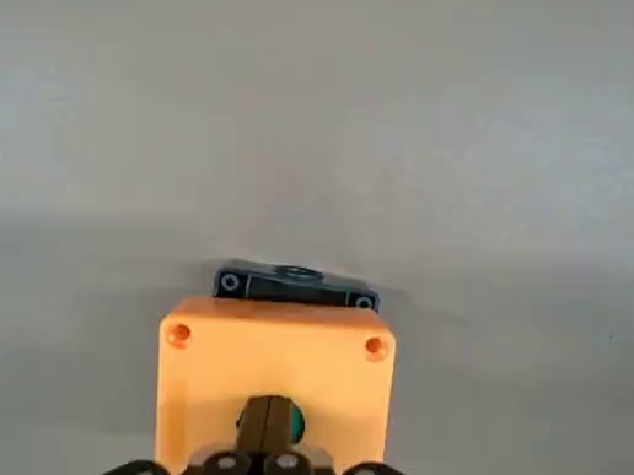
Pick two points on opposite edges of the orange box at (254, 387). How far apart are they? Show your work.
Real span ≈ 7.9 cm
Edges: (159, 384), (390, 393)
Apparent span = √((390 - 159)² + (393 - 384)²) = 231 px
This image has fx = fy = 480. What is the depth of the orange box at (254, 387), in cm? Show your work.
Distance = focal length × real span / apparent span = 480 × 7.9 / 231 = 16.4 cm
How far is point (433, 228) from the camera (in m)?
0.231
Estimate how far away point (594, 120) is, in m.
0.226
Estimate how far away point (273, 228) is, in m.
0.229
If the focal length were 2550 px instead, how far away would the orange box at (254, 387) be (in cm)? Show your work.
Distance = focal length × real span / apparent span = 2550 × 7.9 / 231 = 87.2 cm
